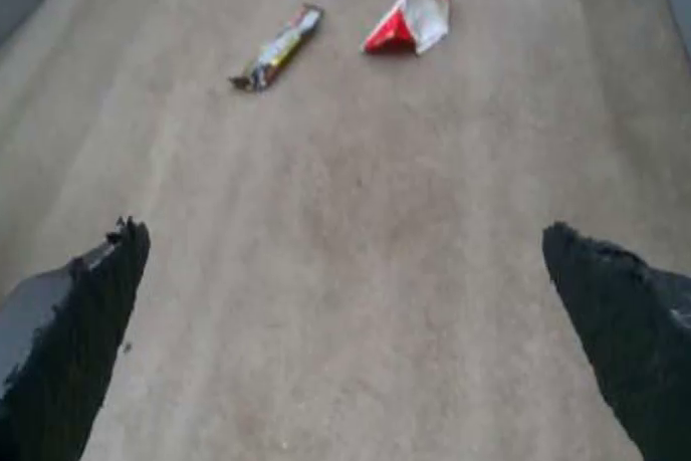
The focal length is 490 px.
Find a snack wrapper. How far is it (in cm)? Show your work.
Location: (277, 48)
Opposite edges: (241, 89), (323, 10)
Size in the image = √((323 − 241)² + (89 − 10)²) = 114 px
True size ≈ 18.1 cm
Depth = focal length × true size ÷ size in the image = 490 × 18.1 ÷ 114 = 77.8 cm
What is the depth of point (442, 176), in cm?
61.7
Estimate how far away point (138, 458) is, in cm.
51.0
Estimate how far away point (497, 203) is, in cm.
58.0
